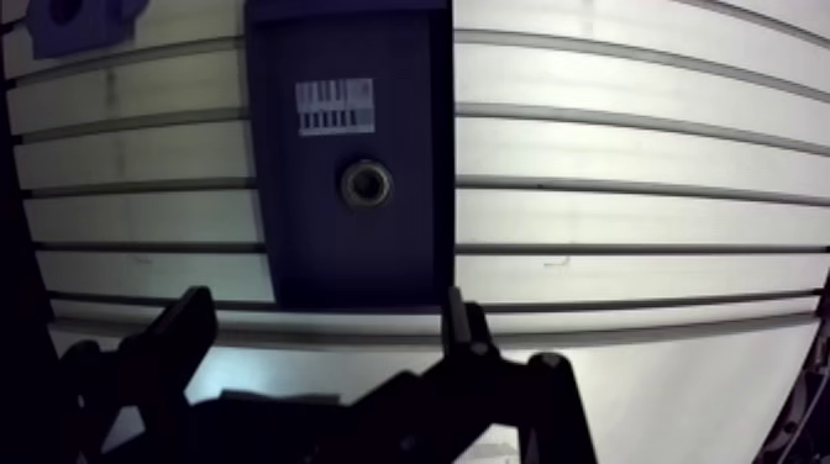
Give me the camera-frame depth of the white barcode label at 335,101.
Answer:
Approximately 29.5 centimetres
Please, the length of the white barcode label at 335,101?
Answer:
Approximately 5.1 centimetres
